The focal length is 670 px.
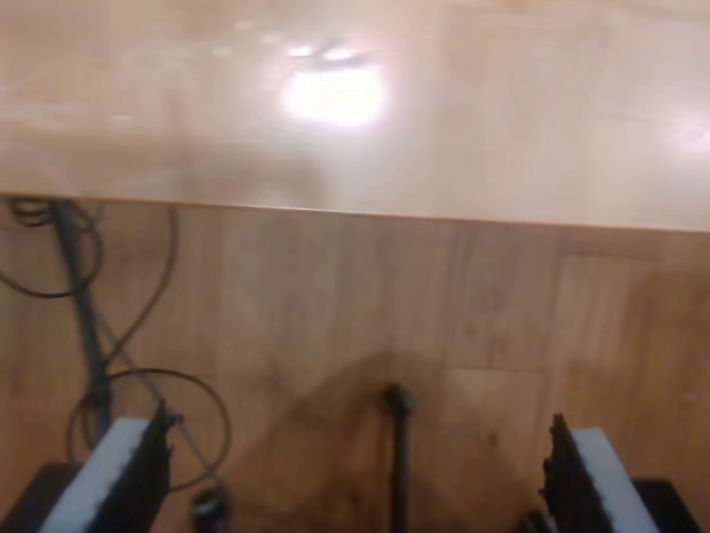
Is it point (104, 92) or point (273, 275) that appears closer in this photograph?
point (104, 92)

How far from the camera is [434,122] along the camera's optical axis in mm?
330

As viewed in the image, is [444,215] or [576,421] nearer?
[444,215]

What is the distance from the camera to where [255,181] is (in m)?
0.332

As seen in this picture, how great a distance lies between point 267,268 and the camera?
1144 millimetres

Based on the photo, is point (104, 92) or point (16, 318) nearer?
point (104, 92)

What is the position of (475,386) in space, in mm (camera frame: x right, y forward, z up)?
(209, 1260, -229)

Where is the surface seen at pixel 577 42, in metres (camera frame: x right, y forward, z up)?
(0.103, 0.329, 0.107)

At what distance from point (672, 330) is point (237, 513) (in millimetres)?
888

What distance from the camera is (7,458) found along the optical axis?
118.2cm

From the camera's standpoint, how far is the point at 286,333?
117.5cm

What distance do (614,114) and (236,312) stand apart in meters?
0.895

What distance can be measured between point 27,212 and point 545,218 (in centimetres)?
97.6

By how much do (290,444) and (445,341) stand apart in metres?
0.337

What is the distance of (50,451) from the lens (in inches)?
47.00

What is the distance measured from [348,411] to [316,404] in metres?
0.061

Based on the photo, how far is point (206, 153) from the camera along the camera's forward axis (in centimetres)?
32.4

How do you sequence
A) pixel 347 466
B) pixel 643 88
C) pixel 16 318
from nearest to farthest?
pixel 643 88, pixel 16 318, pixel 347 466

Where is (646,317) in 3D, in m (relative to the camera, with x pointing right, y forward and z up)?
(0.537, 1.291, -0.100)

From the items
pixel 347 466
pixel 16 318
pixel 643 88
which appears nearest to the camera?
pixel 643 88

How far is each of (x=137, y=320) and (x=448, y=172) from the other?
911mm

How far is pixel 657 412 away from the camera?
4.405 feet

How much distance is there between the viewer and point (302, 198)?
0.337 m
